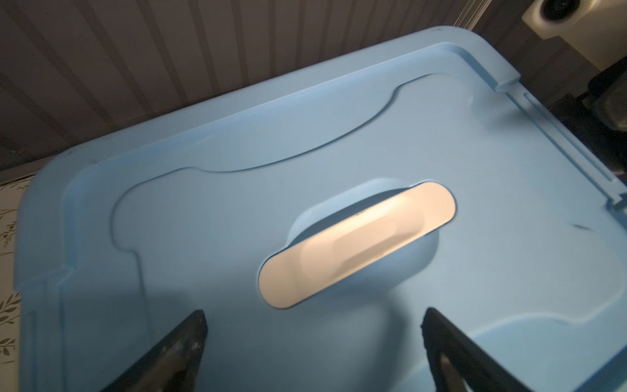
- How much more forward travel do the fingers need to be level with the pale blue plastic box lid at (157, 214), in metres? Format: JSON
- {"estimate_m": 0.044}
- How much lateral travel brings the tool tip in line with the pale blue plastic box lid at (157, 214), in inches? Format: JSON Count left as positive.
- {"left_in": 3.4}
